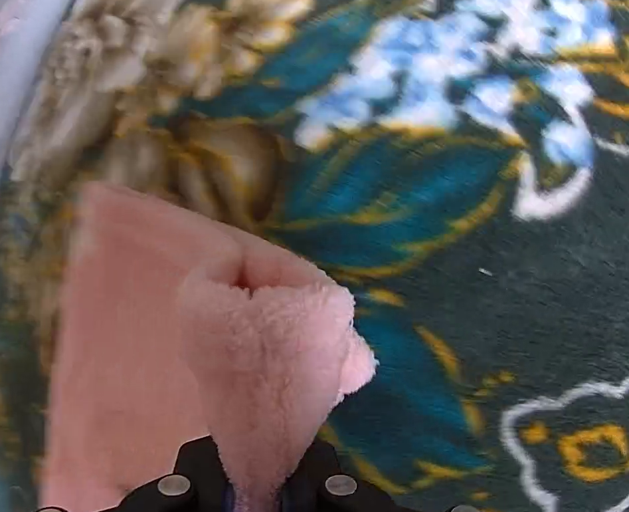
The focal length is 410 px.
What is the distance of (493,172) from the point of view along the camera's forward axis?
5.01 inches

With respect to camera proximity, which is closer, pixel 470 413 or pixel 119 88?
pixel 470 413

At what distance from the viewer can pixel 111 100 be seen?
0.780 ft

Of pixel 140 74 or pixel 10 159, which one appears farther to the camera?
pixel 10 159

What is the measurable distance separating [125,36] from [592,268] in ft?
1.006

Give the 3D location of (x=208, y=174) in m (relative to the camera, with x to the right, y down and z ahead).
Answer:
(-0.048, -0.038, 0.183)

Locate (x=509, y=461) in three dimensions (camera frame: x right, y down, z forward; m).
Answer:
(0.065, 0.062, 0.108)

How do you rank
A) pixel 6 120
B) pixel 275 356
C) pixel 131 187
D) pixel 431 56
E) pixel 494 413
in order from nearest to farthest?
1. pixel 275 356
2. pixel 494 413
3. pixel 431 56
4. pixel 131 187
5. pixel 6 120

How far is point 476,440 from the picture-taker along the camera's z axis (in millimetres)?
115

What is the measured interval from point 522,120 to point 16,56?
16.54 inches

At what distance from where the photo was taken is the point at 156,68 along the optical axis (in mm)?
218

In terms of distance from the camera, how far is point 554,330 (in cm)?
11.0

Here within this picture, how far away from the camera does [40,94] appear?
0.308 metres

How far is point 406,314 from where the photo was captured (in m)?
0.134

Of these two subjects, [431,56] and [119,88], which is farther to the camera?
[119,88]

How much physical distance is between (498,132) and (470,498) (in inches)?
4.76

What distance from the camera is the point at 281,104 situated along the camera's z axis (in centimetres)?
17.0

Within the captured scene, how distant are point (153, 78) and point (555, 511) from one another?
11.16 inches

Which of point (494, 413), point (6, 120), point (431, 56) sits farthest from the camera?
point (6, 120)

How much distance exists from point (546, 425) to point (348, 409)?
2.74 inches

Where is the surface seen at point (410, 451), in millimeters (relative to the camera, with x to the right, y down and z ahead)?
(34, 64, 124)

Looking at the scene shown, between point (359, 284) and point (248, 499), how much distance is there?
0.274ft

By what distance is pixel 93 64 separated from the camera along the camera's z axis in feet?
0.857
